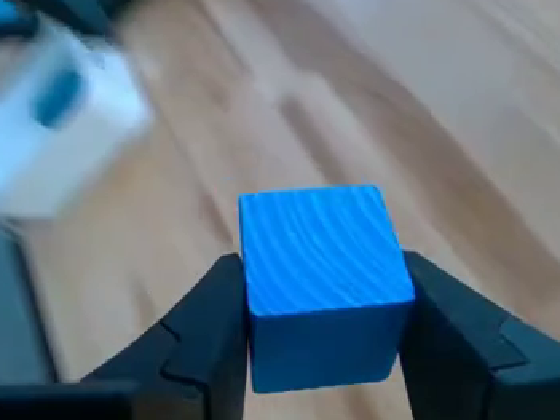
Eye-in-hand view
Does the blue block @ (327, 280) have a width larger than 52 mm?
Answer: nope
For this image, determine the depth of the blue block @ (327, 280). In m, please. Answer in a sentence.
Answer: The depth of the blue block @ (327, 280) is 0.091 m.
